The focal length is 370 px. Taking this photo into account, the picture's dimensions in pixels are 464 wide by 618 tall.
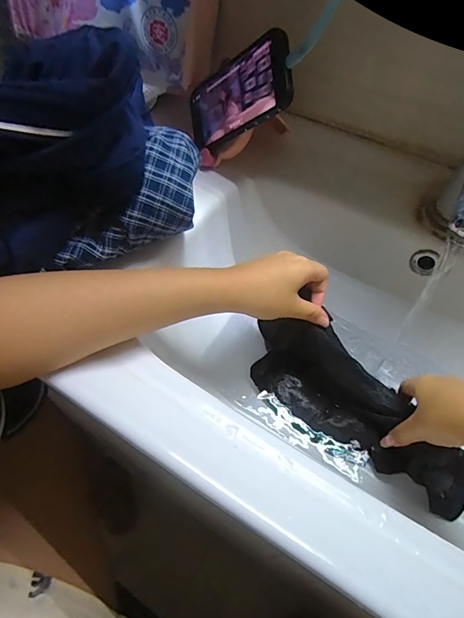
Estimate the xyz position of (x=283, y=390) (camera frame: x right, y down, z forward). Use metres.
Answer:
(0.060, 0.094, 0.428)

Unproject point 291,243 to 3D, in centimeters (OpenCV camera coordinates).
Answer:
(7.8, -8.6, 48.1)

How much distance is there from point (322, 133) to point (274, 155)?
2.82 inches

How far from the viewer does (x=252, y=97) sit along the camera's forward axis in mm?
381

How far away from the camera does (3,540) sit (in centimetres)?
44.6

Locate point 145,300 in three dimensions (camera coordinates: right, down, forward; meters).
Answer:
(-0.067, -0.007, 0.286)

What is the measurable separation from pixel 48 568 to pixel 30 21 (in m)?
0.650

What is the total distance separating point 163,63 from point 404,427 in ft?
1.556

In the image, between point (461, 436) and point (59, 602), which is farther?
point (59, 602)

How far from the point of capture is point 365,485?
0.387 meters

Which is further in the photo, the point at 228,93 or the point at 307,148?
the point at 307,148

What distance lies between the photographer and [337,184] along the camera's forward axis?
46.5cm

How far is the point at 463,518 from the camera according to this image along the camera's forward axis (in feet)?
1.221

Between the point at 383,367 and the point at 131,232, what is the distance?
337 millimetres

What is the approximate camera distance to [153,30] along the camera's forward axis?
0.406 metres

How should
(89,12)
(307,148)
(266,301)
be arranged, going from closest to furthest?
(266,301) → (89,12) → (307,148)

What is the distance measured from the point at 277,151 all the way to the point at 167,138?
0.176 meters

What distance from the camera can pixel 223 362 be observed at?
450 millimetres

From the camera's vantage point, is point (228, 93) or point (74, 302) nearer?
point (74, 302)

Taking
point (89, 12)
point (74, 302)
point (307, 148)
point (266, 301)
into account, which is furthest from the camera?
point (307, 148)

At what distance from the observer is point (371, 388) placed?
15.56 inches

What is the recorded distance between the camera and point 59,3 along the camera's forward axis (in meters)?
0.402

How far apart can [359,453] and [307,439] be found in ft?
0.182
